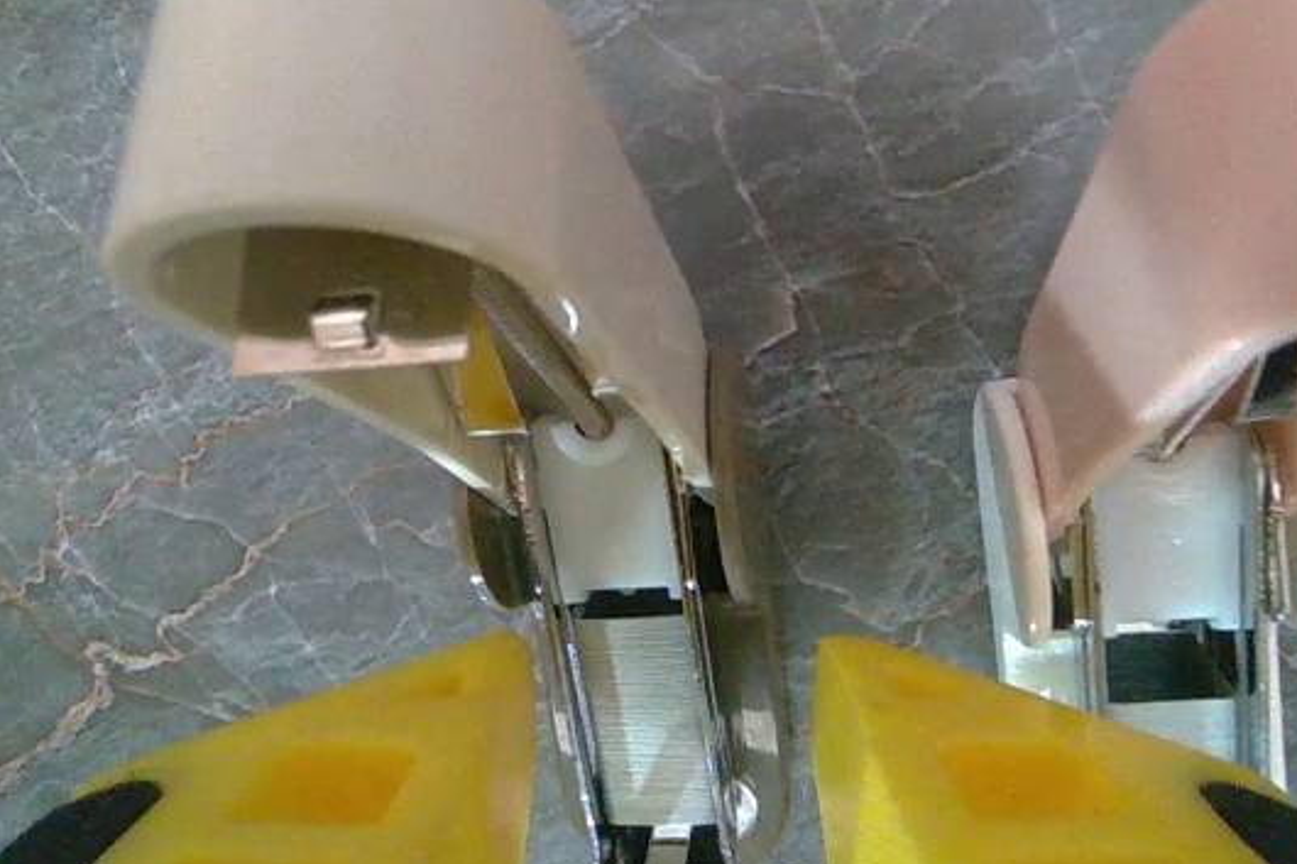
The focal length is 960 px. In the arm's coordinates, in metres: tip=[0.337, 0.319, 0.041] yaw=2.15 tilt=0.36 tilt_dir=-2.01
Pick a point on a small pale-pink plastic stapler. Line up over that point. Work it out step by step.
Small pale-pink plastic stapler: at (370, 62)
Where the gripper would land: (684, 663)
Offset right in the image ≈ -0.005 m
Offset up in the image ≈ 0.054 m
Image right, in the arm's axes = (cos(yaw), sin(yaw)) = (cos(2.15), sin(2.15)) = (-0.547, 0.837)
Image up, in the arm's axes = (-sin(yaw), cos(yaw)) = (-0.837, -0.547)
Move = offset right × image right + offset up × image up = -0.005 × (-0.547, 0.837) + 0.054 × (-0.837, -0.547) = (-0.042, -0.034) m
Goal = tip + move = (0.337, 0.319) + (-0.042, -0.034) = (0.295, 0.285) m
Length of the move = √((-0.042)² + (-0.034)²) = 0.054 m
Already lined up (within 0.02 m)? 0.054 ≥ 0.02, so no
